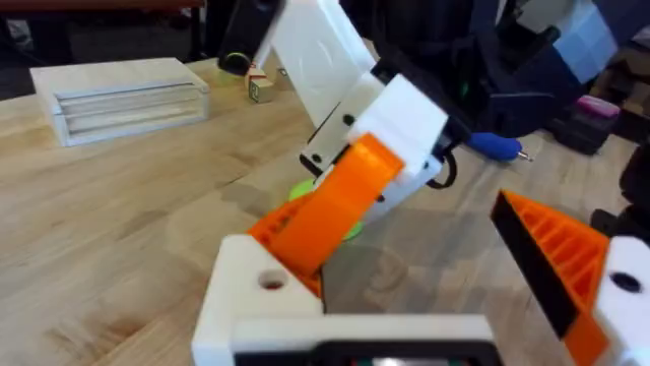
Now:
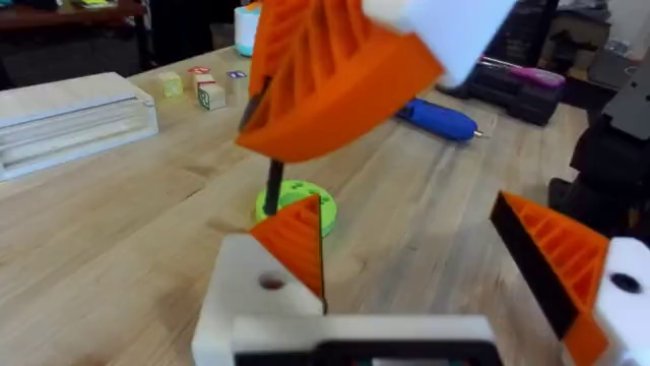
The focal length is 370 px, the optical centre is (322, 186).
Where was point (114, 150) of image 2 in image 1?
[166, 131]
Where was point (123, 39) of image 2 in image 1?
[177, 28]
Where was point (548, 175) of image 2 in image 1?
[592, 205]
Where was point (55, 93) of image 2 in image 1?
[120, 71]
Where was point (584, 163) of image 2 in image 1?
[635, 196]
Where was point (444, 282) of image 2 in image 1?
[473, 297]
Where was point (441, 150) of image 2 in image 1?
[481, 168]
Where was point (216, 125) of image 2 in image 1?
[263, 118]
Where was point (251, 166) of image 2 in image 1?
[291, 160]
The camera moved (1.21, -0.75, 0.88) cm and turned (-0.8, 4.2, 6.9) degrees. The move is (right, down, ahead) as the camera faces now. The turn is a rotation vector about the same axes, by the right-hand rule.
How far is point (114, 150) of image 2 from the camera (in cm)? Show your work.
In image 1: (166, 131)
Lens distortion: small
Corrected for the turn = (166, 131) rotated by (0.8, -4.2, -6.9) degrees = (127, 145)
Disparity in x = 127 − 114 = 13 px
Pixels from centre = 127 − 322 = -195 px
Depth = (focal length × move right − pixels from centre × move ahead) ÷ disparity = (370 × 1.21 − (-195) × 0.88) ÷ 13 = (447.7 − (-171.6)) ÷ 13 = 619.3 ÷ 13 = 47.6 cm
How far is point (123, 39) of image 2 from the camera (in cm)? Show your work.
In image 1: (177, 28)
Lens distortion: small
Corrected for the turn = (177, 28) rotated by (0.8, -4.2, -6.9) degrees = (125, 37)
Disparity in x = 125 − 123 = 2 px, too small to triangulate
Depth ≈ 336.4 cm
